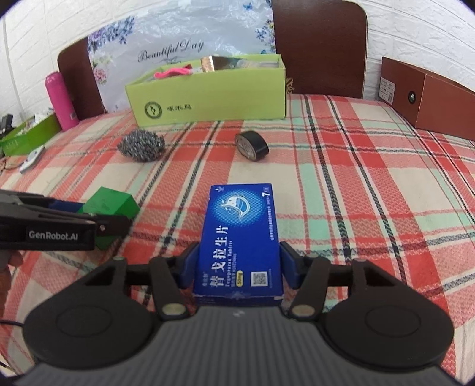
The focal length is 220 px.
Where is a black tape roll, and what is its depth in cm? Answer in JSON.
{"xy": [251, 145], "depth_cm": 25.9}
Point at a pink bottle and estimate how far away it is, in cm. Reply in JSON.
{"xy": [63, 106], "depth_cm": 47.5}
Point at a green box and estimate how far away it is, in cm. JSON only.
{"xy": [238, 93], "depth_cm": 32.5}
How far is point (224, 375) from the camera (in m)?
0.034
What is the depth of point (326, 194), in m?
0.218
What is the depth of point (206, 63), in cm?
31.7
